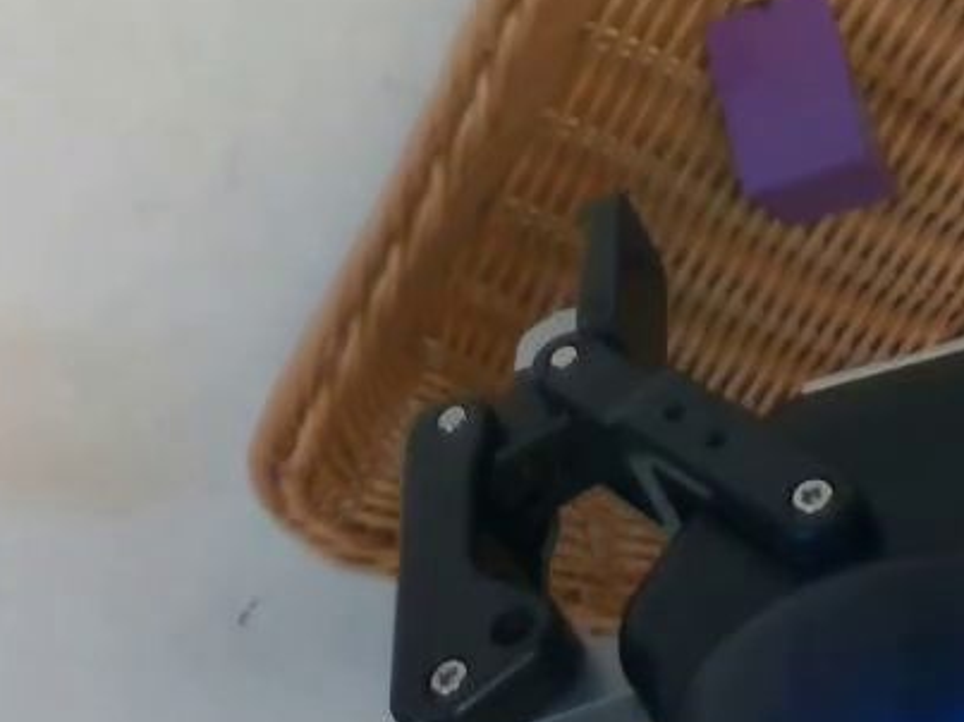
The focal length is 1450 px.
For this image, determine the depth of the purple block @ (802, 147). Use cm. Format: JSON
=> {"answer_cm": 33.0}
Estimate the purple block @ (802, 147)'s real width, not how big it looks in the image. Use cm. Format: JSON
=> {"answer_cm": 3.0}
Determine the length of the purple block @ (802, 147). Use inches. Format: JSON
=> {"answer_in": 2.0}
